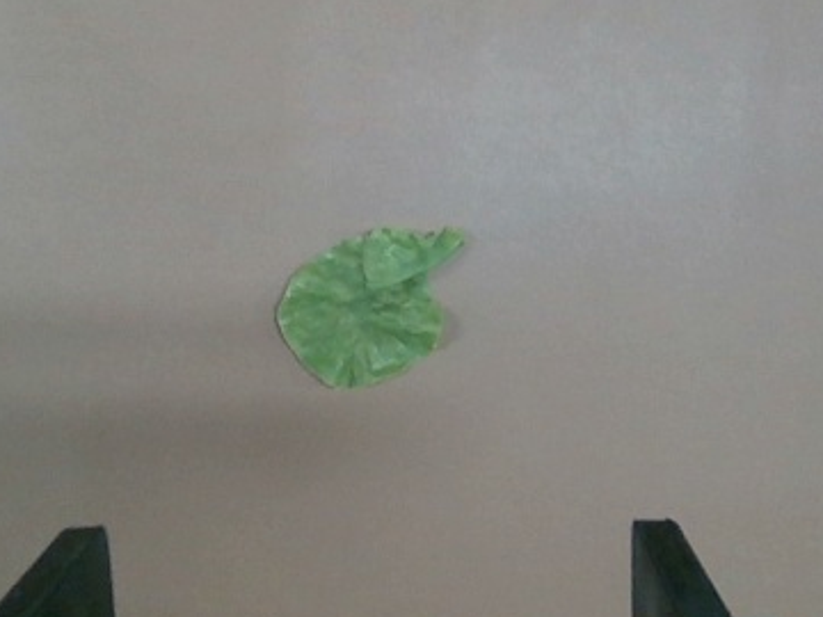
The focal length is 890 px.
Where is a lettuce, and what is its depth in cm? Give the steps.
Pixel: (364, 309)
Edges: (348, 237), (411, 364)
Apparent size = sqrt((411 - 348)^2 + (364 - 237)^2) = 142 px
Actual size: about 10.2 cm
Distance from the camera = focal length * actual size / apparent size = 890 * 10.2 / 142 = 63.9 cm
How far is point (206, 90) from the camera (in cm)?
63.5
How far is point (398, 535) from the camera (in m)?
0.639
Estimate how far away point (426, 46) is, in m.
0.636
